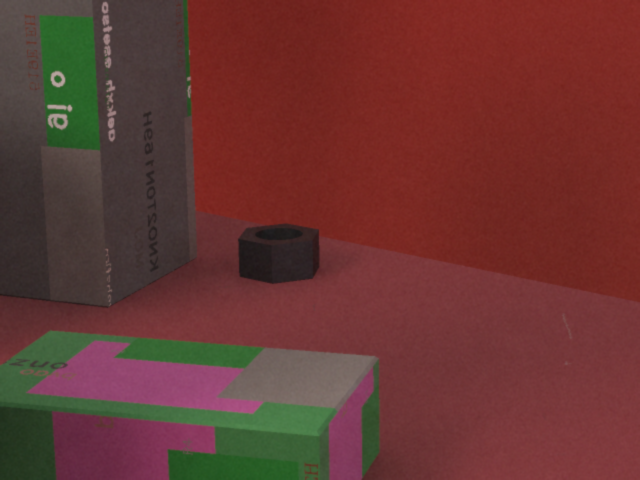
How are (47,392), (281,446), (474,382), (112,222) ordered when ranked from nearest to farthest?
(281,446)
(47,392)
(474,382)
(112,222)

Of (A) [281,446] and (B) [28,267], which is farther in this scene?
(B) [28,267]

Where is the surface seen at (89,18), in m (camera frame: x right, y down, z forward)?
(-0.071, -0.068, 0.493)

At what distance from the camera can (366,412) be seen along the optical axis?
1.247 ft

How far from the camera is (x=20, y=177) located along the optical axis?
0.52 meters

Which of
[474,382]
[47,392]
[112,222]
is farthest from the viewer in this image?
[112,222]

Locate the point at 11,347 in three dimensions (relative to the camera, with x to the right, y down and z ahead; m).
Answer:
(-0.093, 0.032, 0.481)

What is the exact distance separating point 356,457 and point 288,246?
0.569 feet

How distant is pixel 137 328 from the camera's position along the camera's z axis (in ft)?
1.63

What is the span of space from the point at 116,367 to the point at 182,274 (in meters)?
0.17

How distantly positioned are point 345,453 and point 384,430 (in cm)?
4.9

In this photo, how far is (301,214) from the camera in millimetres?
953

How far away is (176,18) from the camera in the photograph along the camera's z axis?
54.2 centimetres

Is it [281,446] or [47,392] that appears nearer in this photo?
[281,446]

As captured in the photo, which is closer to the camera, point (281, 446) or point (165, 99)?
point (281, 446)

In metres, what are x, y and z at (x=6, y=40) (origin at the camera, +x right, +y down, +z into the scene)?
(-0.099, -0.063, 0.506)

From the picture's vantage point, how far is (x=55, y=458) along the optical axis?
0.36m

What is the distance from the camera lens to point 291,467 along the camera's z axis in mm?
345

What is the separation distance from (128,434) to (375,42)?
1.836 feet

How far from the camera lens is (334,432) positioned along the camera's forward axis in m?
0.35

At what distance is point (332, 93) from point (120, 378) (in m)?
0.56

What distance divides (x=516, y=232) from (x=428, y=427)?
1.472ft

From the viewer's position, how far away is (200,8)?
0.97 metres
